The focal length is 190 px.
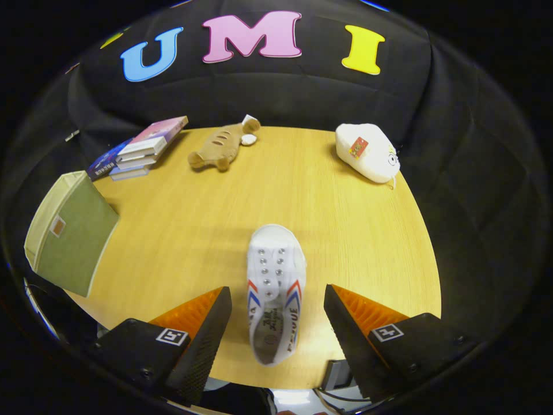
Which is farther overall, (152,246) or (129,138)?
(129,138)

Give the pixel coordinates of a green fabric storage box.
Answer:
(69, 233)

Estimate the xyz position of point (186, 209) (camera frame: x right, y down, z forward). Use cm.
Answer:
(-19.5, 0.3, 37.8)

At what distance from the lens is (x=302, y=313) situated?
230mm

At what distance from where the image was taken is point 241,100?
0.607 metres

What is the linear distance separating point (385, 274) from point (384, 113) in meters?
0.739

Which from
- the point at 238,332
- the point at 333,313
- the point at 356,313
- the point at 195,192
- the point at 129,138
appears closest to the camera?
the point at 356,313

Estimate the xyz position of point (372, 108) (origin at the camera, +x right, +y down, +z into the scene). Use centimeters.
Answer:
(39.2, -47.1, 60.2)

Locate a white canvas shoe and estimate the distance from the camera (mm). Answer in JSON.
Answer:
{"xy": [274, 288], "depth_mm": 218}

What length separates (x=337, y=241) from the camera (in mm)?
313

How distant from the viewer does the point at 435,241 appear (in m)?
0.589

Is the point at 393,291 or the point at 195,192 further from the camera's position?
the point at 195,192

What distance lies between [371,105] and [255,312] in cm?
84.5

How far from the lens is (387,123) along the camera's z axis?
64.9 cm

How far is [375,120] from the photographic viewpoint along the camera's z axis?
2.107 ft

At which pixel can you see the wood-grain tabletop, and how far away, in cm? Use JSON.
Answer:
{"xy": [342, 230], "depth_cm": 32.9}

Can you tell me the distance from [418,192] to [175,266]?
3.114 feet

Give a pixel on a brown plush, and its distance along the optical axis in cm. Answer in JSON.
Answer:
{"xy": [222, 147], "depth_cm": 44.9}

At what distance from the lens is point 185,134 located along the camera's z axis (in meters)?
0.664

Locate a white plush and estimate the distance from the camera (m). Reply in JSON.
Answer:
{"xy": [368, 153], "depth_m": 0.374}

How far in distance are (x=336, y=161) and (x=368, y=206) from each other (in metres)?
0.188

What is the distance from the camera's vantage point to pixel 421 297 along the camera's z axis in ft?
0.712
